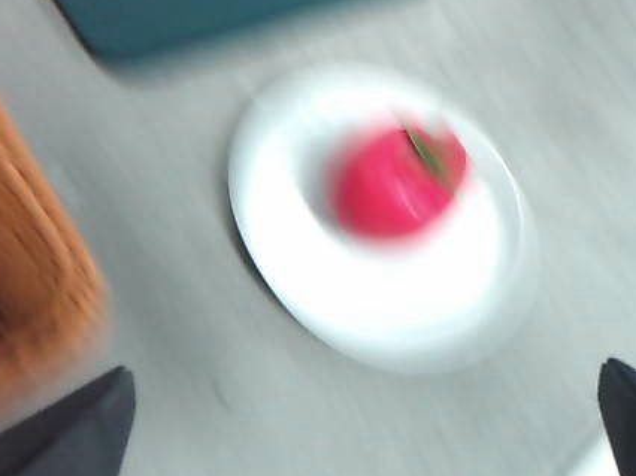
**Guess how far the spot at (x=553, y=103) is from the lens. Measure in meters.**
0.504m

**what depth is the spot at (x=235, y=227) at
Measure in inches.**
14.9in

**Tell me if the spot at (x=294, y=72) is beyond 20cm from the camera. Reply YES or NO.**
YES

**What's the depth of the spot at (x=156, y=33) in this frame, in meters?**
0.409m

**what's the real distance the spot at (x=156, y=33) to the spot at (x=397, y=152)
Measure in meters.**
0.167m

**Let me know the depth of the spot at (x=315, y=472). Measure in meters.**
0.339m

